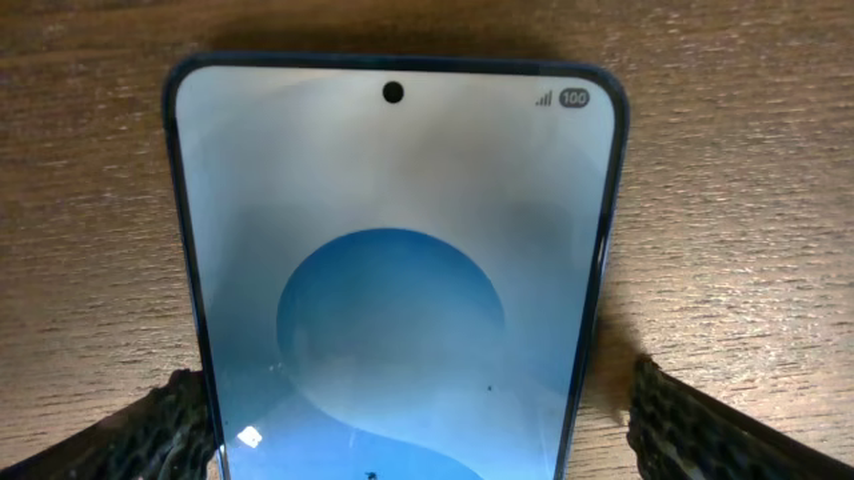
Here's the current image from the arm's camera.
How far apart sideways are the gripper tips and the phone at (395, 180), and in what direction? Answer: Maybe 5mm to the left.
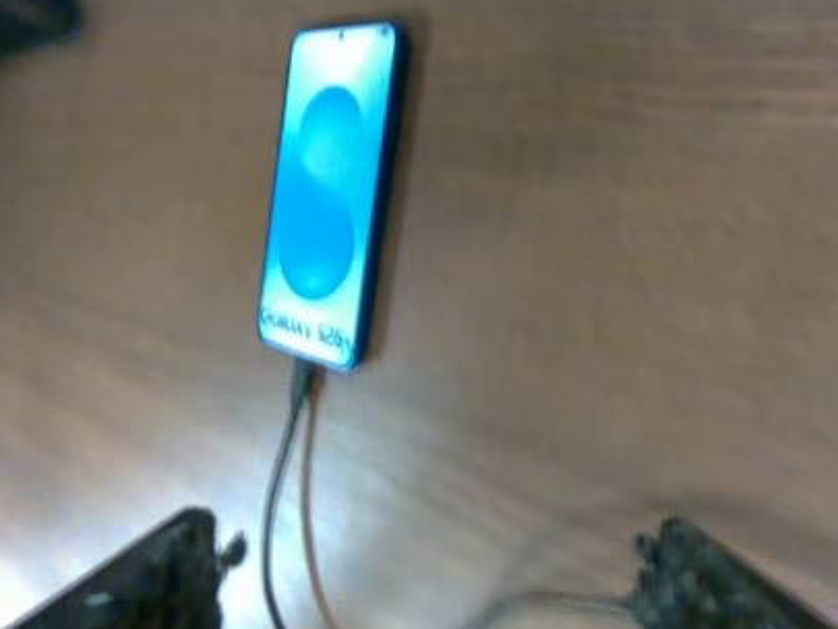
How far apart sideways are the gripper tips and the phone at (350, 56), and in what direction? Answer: Maybe 43mm to the left.
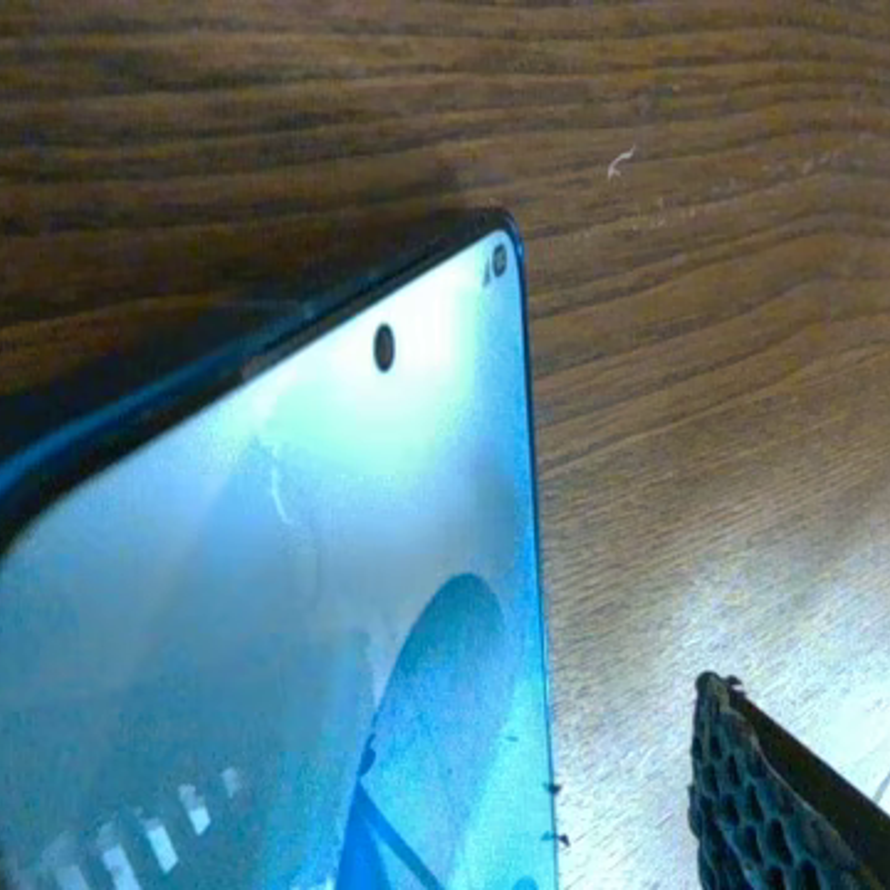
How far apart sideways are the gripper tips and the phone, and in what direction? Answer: Maybe 31mm to the left.
